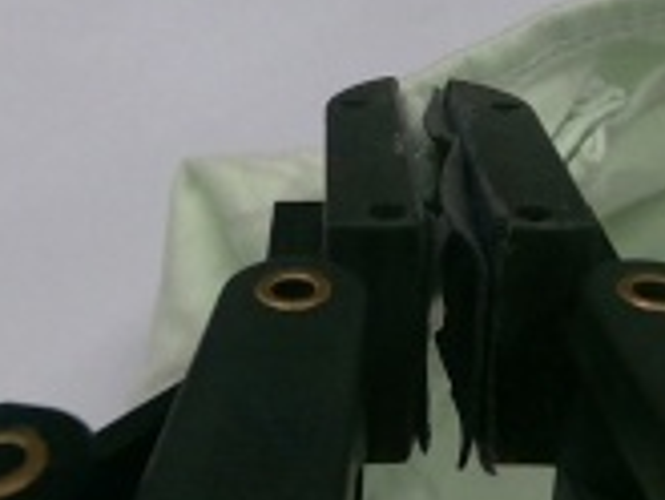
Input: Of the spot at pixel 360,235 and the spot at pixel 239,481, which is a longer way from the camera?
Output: Out of the spot at pixel 360,235 and the spot at pixel 239,481, the one further from the camera is the spot at pixel 360,235.
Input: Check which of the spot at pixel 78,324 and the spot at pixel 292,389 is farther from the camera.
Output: Looking at the spot at pixel 78,324 and the spot at pixel 292,389, the one further back is the spot at pixel 78,324.
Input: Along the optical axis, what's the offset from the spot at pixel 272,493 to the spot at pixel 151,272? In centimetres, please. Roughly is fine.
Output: The offset in depth of the spot at pixel 151,272 relative to the spot at pixel 272,493 is 13 cm.
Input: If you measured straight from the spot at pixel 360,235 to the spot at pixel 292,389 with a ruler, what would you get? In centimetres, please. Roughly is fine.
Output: Taking depth into account, the spot at pixel 360,235 and the spot at pixel 292,389 are 2 cm apart.
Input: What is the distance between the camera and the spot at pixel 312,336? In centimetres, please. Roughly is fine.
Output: Looking through the camera, the spot at pixel 312,336 is about 7 cm away.
